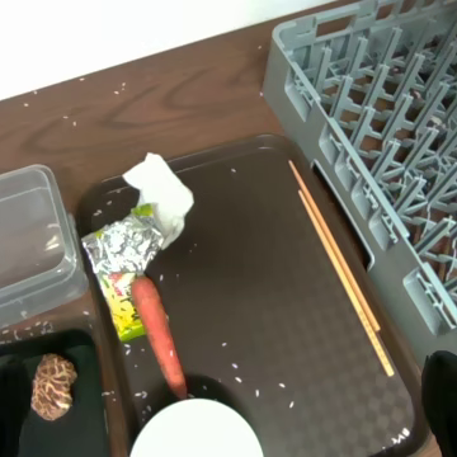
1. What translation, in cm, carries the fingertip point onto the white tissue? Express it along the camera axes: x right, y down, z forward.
(-9.4, -10.0, 42.8)
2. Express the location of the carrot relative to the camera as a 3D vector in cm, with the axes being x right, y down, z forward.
(-9.0, 6.6, 44.6)
